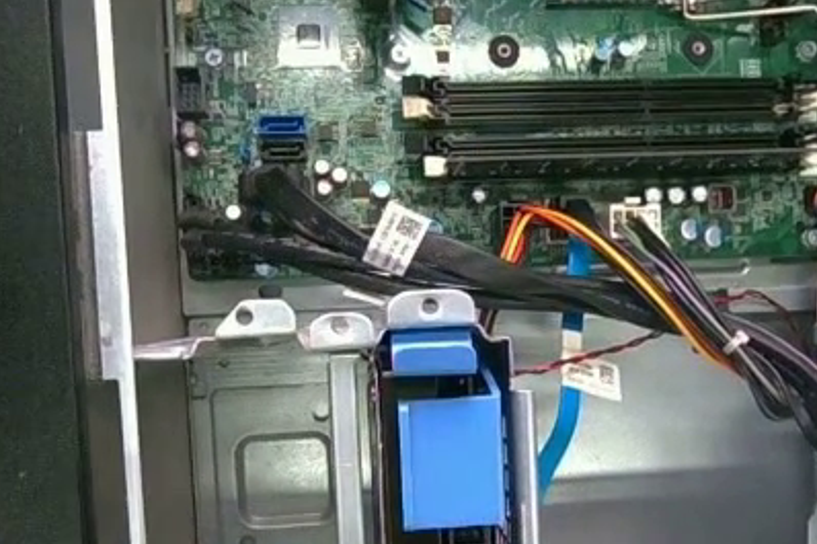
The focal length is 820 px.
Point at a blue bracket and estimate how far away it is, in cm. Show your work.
Position in the image: (448, 438)
Endpoints: (443, 329), (457, 526)
Size in pixels = sqrt((457 - 443)**2 + (526 - 329)**2) = 197 px
Actual size ~ 4.0 cm
Distance from the camera = focal length * actual size / size in pixels = 820 * 4.0 / 197 = 16.6 cm
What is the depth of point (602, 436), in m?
0.331
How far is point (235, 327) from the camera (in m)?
0.157
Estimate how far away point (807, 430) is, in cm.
25.0
